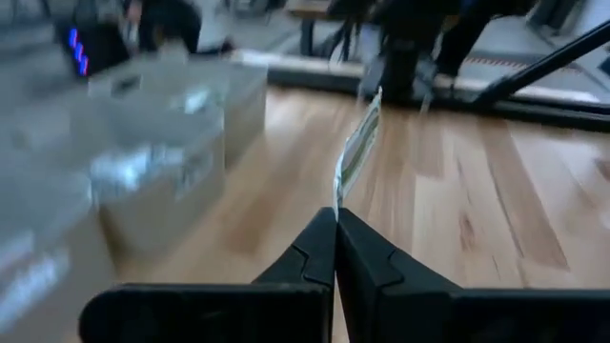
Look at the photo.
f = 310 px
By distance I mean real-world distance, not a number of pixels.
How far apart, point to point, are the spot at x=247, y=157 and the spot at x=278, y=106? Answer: roughly 16.2 cm
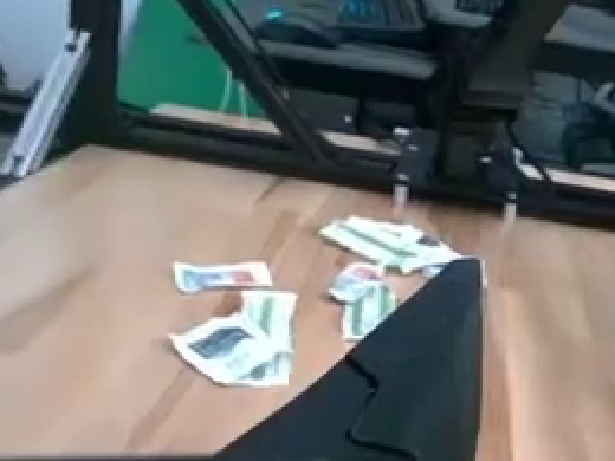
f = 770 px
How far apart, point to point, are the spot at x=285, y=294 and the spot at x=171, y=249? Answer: roughly 10.9 cm
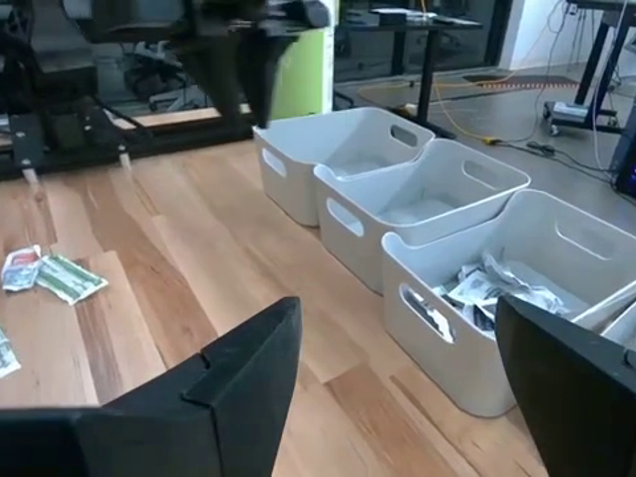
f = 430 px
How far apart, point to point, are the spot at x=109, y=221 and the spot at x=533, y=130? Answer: roughly 353.1 cm
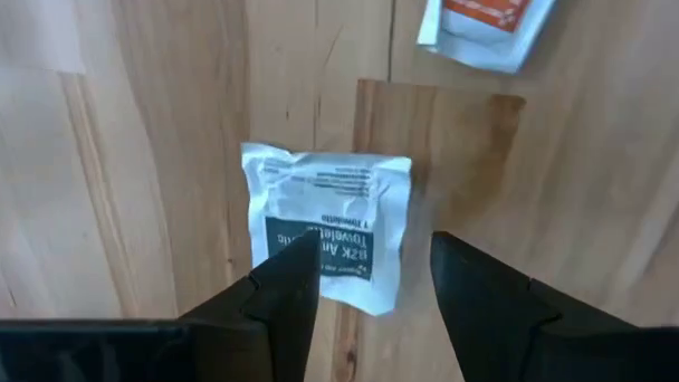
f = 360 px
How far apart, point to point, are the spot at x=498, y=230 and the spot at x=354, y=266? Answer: roughly 4.5 cm
